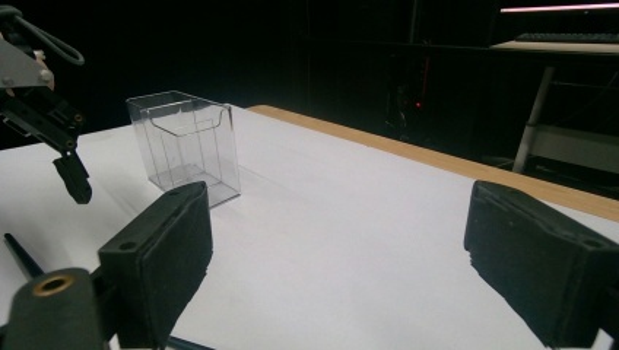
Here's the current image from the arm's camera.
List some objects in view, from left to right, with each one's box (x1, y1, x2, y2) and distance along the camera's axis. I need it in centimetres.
- black pen: [4, 233, 44, 279]; 26.2 cm
- clear plastic container: [127, 90, 241, 207]; 29.3 cm
- black keyboard: [515, 34, 619, 44]; 114.6 cm

